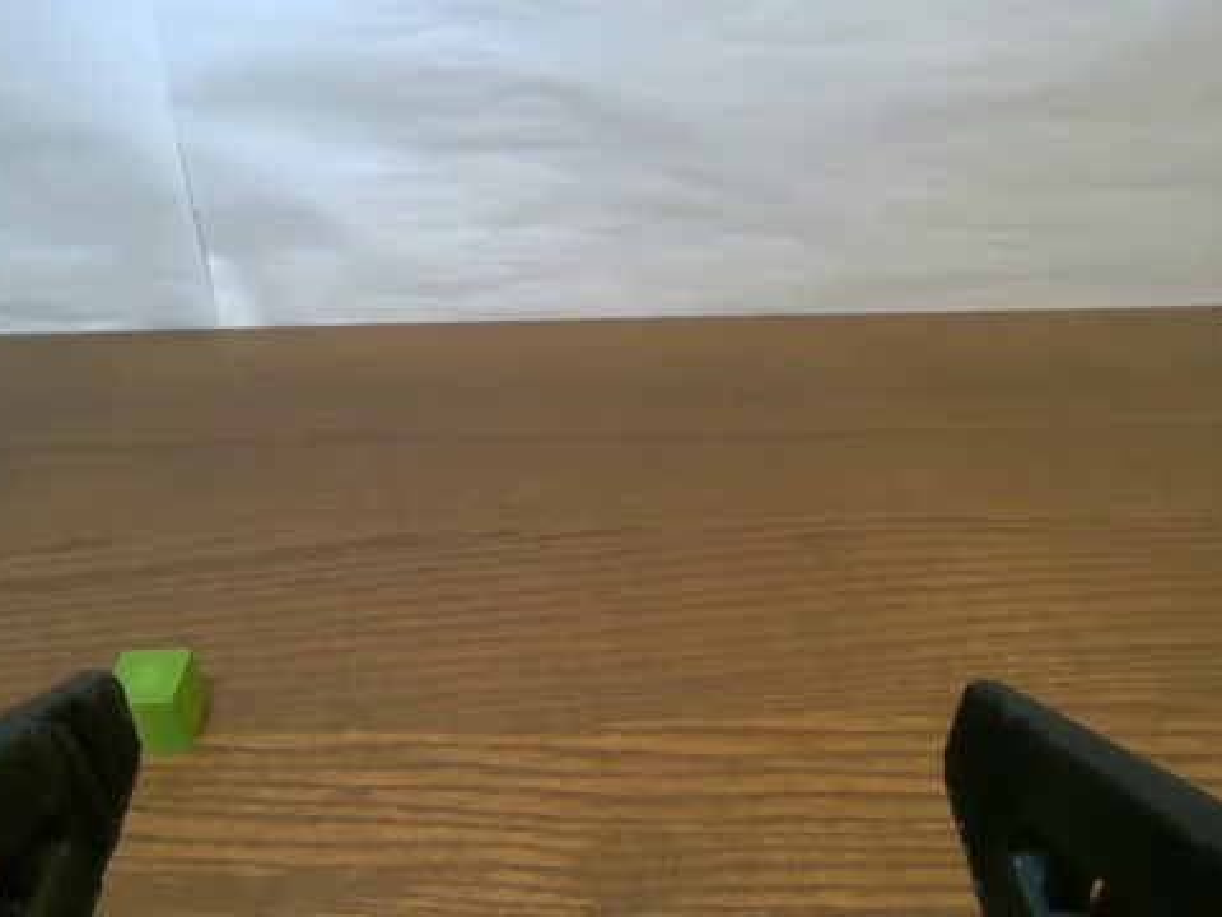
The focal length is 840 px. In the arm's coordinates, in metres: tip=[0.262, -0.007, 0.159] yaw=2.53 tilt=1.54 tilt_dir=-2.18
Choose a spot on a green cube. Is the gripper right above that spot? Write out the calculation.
Green cube: at (159, 673)
Spot straight below the gripper: below the image
Error right in the image ≈ -0.144 m
Error up in the image ≈ 0.149 m
Image right, in the arm's axes = (cos(yaw), sin(yaw)) = (cos(2.53), sin(2.53)) = (-0.819, 0.574)
Image up, in the arm's axes = (-sin(yaw), cos(yaw)) = (-0.574, -0.819)
Move = error right × image right + error up × image up = -0.144 × (-0.819, 0.574) + 0.149 × (-0.574, -0.819) = (0.032, -0.205) m
Goal = tip + move = (0.262, -0.007) + (0.032, -0.205) = (0.294, -0.212) m
Length of the move = √(0.032² + (-0.205)²) = 0.207 m
Lined up (within 0.02 m)? 0.207 ≥ 0.02, so no
